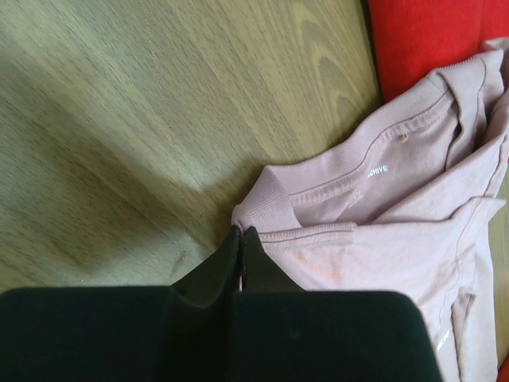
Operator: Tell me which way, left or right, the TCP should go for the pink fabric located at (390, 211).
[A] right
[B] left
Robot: A
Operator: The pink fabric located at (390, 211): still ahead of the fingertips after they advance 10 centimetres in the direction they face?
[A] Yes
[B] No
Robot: B
